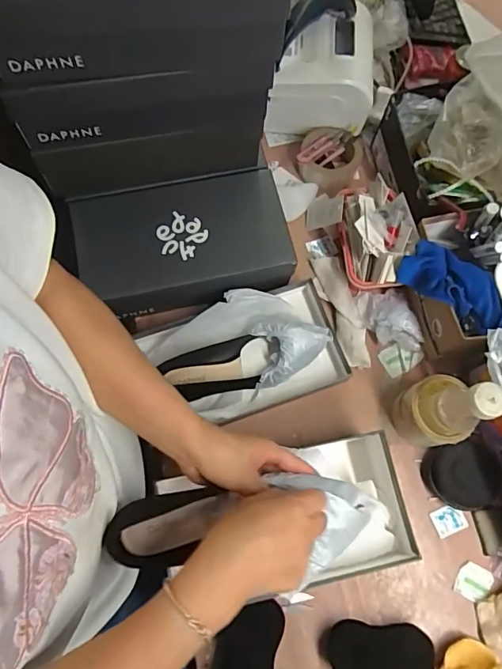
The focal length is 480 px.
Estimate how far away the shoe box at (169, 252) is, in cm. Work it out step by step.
Edges: (78, 267), (288, 229)
Physical size ≈ 31.4 cm
Size in pixels = sqrt((288 - 78)^2 + (267 - 229)^2) = 213 px
Depth = focal length * physical size / size in pixels = 480 * 31.4 / 213 = 70.8 cm
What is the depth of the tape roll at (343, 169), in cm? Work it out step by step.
Edges: (300, 145), (357, 170)
Physical size ≈ 10.3 cm
Size in pixels = sqrt((357 - 300)^2 + (170 - 145)^2) = 62 px
Depth = focal length * physical size / size in pixels = 480 * 10.3 / 62 = 79.7 cm
